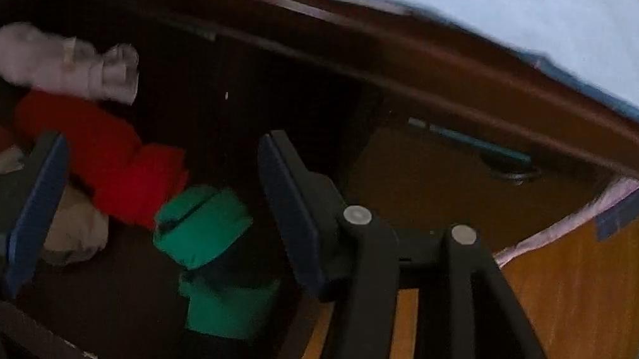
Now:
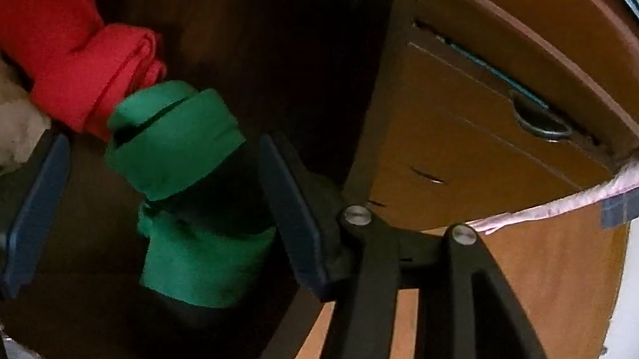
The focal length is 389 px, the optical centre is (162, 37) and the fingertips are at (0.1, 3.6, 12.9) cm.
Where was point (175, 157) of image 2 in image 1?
[204, 237]
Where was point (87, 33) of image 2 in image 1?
[131, 151]
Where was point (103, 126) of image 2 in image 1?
[151, 221]
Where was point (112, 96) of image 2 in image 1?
[155, 198]
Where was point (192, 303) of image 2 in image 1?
[223, 336]
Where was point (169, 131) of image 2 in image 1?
[199, 220]
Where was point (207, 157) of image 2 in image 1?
[227, 235]
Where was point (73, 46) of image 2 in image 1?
[121, 162]
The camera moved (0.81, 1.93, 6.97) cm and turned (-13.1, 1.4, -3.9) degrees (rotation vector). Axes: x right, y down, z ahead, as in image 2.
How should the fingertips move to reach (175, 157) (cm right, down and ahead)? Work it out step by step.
In image 1: (204, 237)
Lens distortion: too large to triangulate
Depth ≈ 14.7 cm
Right of the camera ≈ 0.5 cm
Down from the camera ≈ 4.7 cm
Offset = (right, down, depth) − fingertips = (0.5, 4.7, 14.7) − (0.1, 3.6, 12.9) = (0.4, 1.1, 1.8) cm
Would closing now pinch that exact spot? maybe
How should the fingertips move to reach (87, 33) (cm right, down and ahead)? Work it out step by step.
In image 1: (131, 151)
Lens distortion: small
Corrected for the turn = (131, 151) rotated by (13.1, -1.4, 3.9) degrees = (118, 57)
Parallax in x = 118 − 87 = 31 px
Pixels from centre = 118 − 162 = -44 px
Depth = (focal length × move right − pixels from centre × move ahead) ÷ parallax = (389 × 0.81 − (-44) × 6.97) ÷ 31 = (315.09 − (-306.68)) ÷ 31 = 621.77 ÷ 31 = 20.1 cm
Right of the camera = (x − centre x) × depth ÷ focal length = (87 − 162) × 20.1 ÷ 389 = -3.9 cm
Down from the camera = (y − centre y) × depth ÷ focal length = (33 − 37) × 20.1 ÷ 389 = -0.2 cm
Offset = (right, down, depth) − fingertips = (-3.9, -0.2, 20.1) − (0.1, 3.6, 12.9) = (-4.0, -3.8, 7.2) cm
Would closing now pinch that exact spot? no
